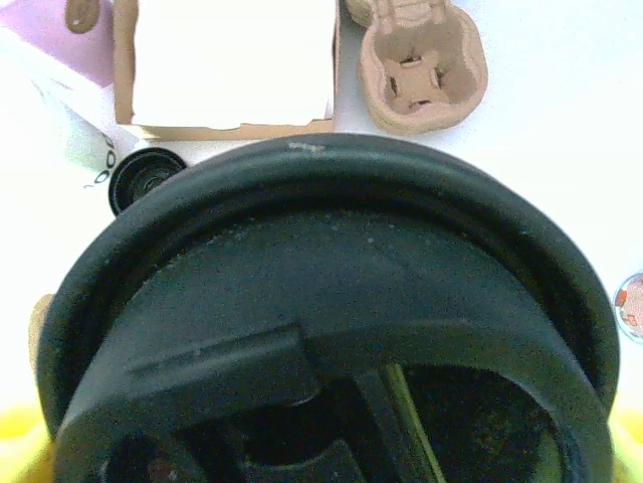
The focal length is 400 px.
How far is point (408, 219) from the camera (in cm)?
6.7
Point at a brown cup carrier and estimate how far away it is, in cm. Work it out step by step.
Position in the image: (423, 64)
Edge pixels: (359, 71), (483, 49)
Span in the image = √((483 - 359)² + (71 - 49)²) = 126 px
Actual span ≈ 11.0 cm
Depth = focal length × actual span / span in the image = 400 × 11.0 / 126 = 34.9 cm
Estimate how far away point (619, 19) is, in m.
0.42
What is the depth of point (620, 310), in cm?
39.9
